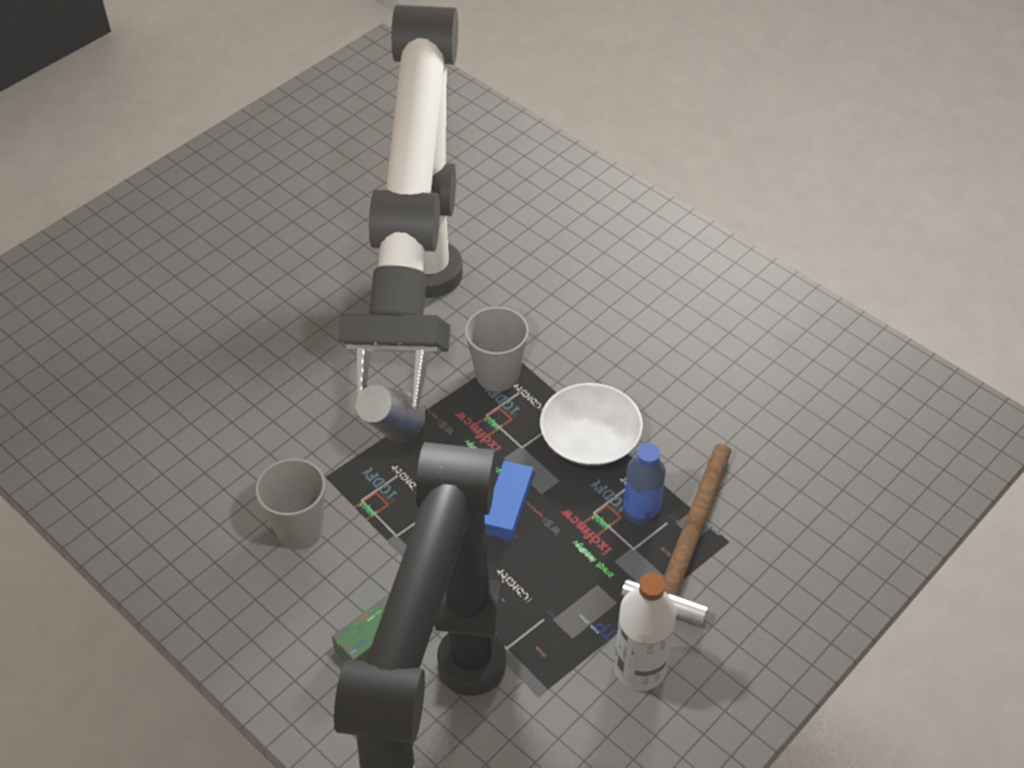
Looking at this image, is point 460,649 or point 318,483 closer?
point 460,649

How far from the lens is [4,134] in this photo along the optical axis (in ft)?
11.629

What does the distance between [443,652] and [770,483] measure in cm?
53.1

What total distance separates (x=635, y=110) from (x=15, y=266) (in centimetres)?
187.5

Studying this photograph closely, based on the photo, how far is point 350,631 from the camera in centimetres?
172.8

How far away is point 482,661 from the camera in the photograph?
169.0cm

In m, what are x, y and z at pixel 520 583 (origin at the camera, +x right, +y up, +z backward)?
(0.011, -0.264, -1.820)

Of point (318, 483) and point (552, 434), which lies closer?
point (318, 483)

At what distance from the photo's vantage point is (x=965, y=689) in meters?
2.544

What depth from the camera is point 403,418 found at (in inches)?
70.27

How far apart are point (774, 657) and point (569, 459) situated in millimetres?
385

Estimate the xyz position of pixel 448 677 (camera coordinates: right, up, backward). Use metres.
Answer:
(-0.079, -0.363, -1.697)

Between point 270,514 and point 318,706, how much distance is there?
0.253 meters

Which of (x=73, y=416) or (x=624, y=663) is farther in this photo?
(x=73, y=416)

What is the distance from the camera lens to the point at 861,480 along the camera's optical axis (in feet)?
6.319

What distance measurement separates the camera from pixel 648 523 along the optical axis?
187.7 cm

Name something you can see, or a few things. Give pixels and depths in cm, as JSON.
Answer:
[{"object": "hammer", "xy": [691, 539], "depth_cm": 183.4}, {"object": "block", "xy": [508, 499], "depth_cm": 187.4}]

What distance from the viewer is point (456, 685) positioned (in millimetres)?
1699
